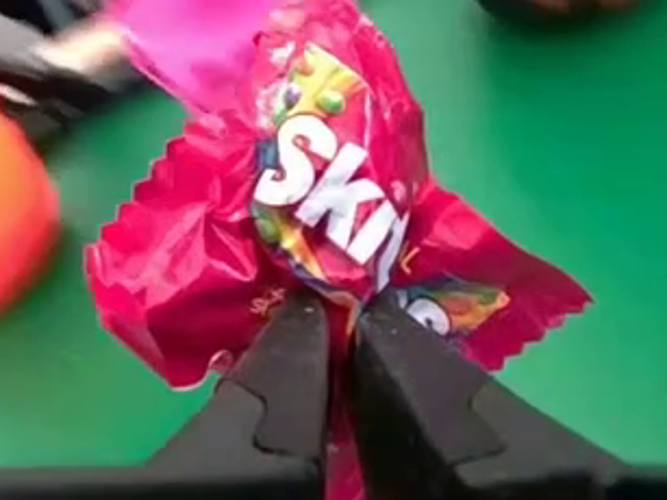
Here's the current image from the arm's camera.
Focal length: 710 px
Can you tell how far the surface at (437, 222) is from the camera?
It's 11.9 cm away.
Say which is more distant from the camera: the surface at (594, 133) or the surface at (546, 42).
The surface at (546, 42) is further.
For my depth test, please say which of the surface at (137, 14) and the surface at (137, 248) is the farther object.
I think the surface at (137, 14).
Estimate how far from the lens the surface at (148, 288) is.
The surface at (148, 288) sits about 11.1 cm away.
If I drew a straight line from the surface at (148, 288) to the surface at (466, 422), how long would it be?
6.1 cm or so.
